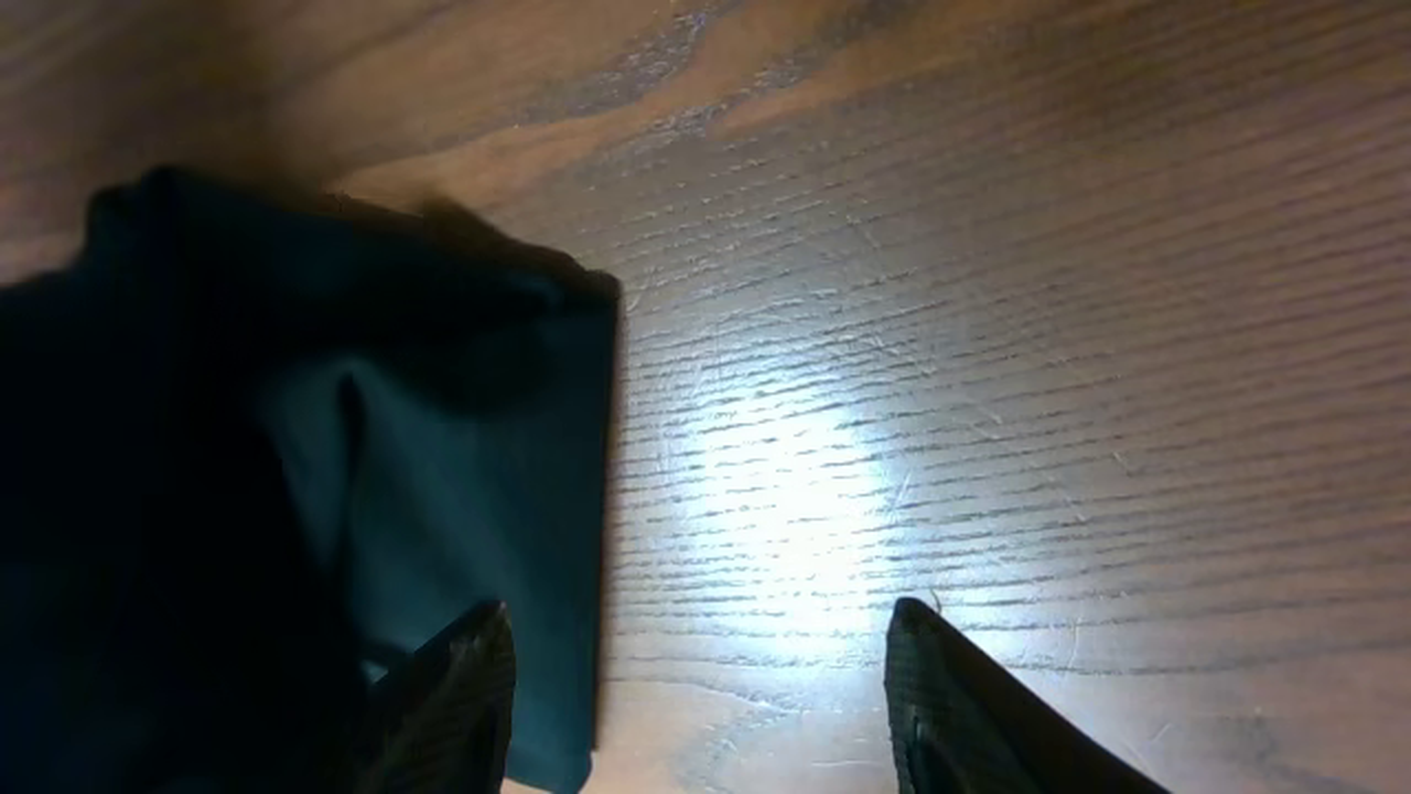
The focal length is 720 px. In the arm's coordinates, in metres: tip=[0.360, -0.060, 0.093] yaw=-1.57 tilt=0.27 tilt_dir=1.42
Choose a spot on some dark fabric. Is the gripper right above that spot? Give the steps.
Dark fabric: at (305, 393)
Going straight down, the gripper lands at: (807, 381)
Offset right in the image ≈ -0.153 m
Offset up in the image ≈ -0.017 m
Image right, in the arm's axes = (cos(yaw), sin(yaw)) = (cos(-1.57), sin(-1.57)) = (0.001, -1.000)
Image up, in the arm's axes = (-sin(yaw), cos(yaw)) = (1.000, 0.001)
Move = offset right × image right + offset up × image up = -0.153 × (0.001, -1.000) + (-0.017) × (1.000, 0.001) = (-0.017, 0.153) m
New position = tip + move = (0.360, -0.060) + (-0.017, 0.153) = (0.343, 0.093) m
Length of the move = √((-0.017)² + 0.153²) = 0.154 m
Lined up (within 0.02 m)? 0.154 ≥ 0.02, so no
